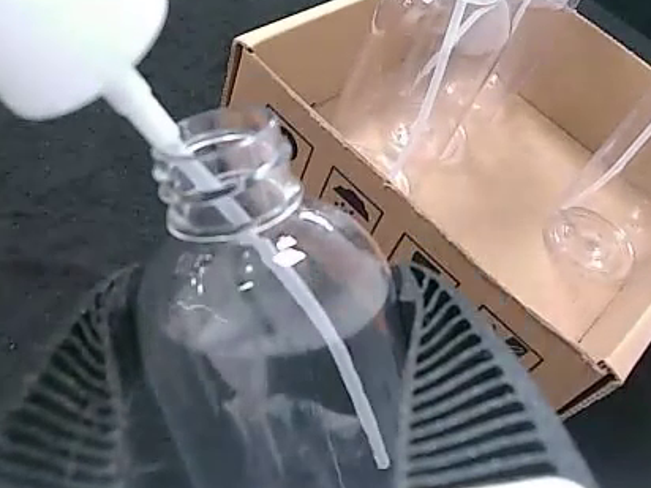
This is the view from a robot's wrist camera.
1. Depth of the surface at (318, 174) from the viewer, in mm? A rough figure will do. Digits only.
235
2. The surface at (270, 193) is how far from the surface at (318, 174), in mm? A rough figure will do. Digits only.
125
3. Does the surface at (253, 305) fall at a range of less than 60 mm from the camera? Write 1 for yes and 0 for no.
0
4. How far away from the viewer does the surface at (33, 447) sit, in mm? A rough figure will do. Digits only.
91
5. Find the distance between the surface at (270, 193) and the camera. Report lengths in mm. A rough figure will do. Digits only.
111
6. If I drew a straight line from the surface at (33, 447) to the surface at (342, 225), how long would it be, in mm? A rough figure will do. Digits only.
58
